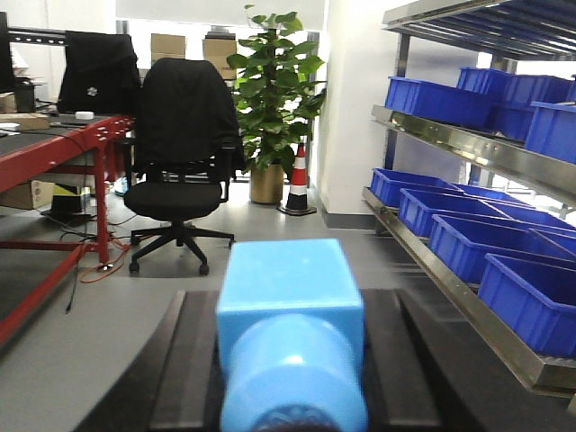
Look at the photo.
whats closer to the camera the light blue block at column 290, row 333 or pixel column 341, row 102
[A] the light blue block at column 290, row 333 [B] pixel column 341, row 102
A
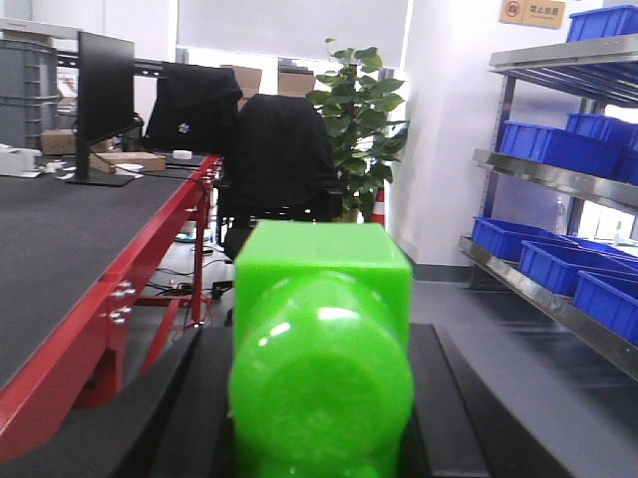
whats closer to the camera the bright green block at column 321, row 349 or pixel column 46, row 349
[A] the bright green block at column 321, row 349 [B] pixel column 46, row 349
A
